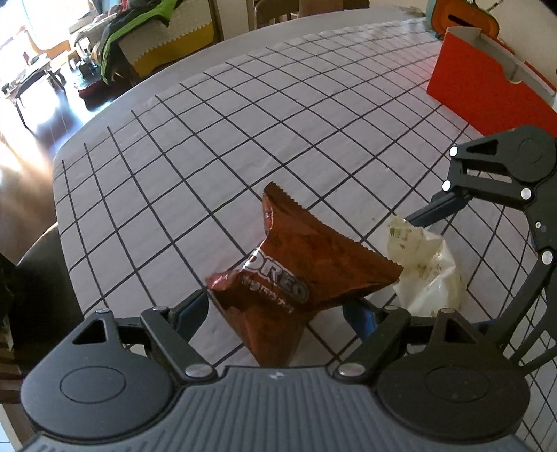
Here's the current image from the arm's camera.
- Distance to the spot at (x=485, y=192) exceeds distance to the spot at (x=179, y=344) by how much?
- 51mm
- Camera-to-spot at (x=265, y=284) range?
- 118mm
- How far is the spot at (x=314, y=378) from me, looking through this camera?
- 55mm
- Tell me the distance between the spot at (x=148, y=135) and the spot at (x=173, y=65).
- 176mm
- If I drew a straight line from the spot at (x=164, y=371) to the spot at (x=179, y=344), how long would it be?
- 16mm
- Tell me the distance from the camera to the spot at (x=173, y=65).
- 334mm
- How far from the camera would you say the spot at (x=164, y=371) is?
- 55mm
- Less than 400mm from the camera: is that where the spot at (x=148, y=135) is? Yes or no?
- Yes
